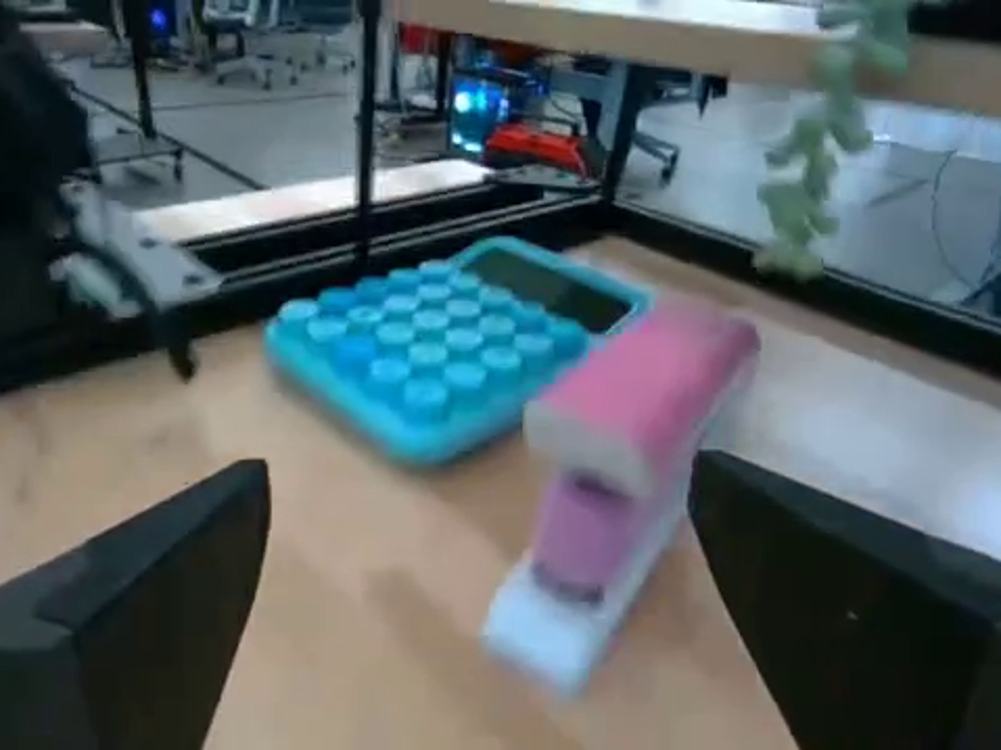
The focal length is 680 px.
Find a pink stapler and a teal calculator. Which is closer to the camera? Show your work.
Pink stapler: at (621, 491), depth ≈ 15.3 cm
Teal calculator: at (433, 345), depth ≈ 26.6 cm
Compare the depths: 15.3 < 26.6
Closer: pink stapler
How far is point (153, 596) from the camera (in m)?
0.067
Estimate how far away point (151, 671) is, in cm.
6.7
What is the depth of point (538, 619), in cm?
17.9
